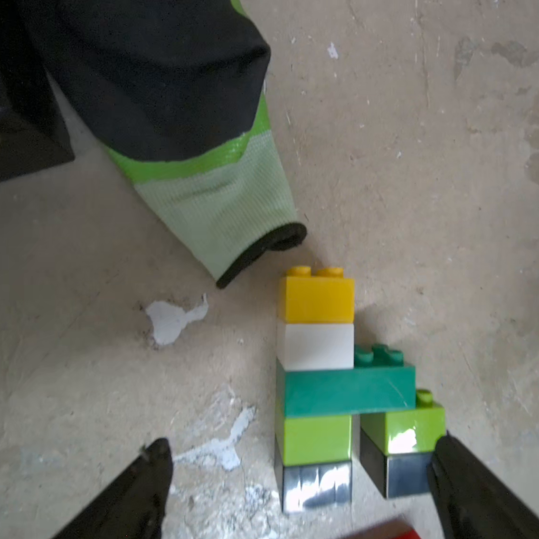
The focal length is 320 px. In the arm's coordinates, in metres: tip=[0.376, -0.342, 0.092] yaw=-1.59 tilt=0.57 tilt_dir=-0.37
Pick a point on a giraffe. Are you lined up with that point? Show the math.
Giraffe: pixel (345, 391)
Spot straight below the gripper: (287, 406)
Error right in the picture ≈ 0.027 m
Error up in the picture ≈ 0.005 m
Picture right, in the arm's axes = (cos(yaw), sin(yaw)) = (cos(-1.59), sin(-1.59)) = (-0.019, -1.000)
Picture up, in the arm's axes = (-sin(yaw), cos(yaw)) = (1.000, -0.019)
Move = error right × picture right + error up × picture up = 0.027 × (-0.019, -1.000) + 0.005 × (1.000, -0.019) = (0.004, -0.027) m
New position = tip + move = (0.376, -0.342) + (0.004, -0.027) = (0.380, -0.369) m
Length of the move = √(0.004² + (-0.027)²) = 0.027 m
Lined up (within 0.02 m)? 0.027 ≥ 0.02, so no
